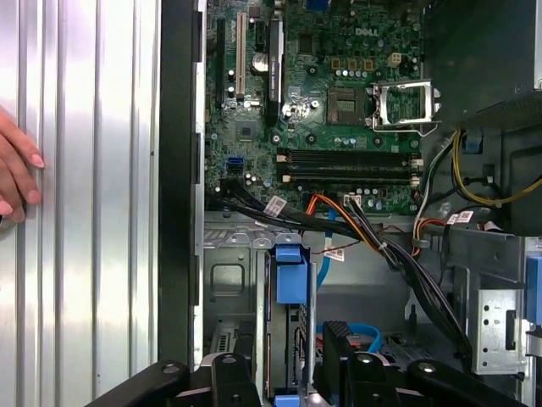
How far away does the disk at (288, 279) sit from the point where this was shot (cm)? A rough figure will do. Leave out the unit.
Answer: 23
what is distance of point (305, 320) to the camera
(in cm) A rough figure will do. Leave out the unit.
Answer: 23
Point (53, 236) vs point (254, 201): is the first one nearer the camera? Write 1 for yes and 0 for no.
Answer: 0
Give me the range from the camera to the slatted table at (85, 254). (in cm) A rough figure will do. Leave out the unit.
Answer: 37
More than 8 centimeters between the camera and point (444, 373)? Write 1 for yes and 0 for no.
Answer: 1
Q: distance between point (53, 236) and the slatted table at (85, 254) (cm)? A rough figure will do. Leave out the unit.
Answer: 4
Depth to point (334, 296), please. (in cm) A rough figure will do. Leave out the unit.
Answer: 39
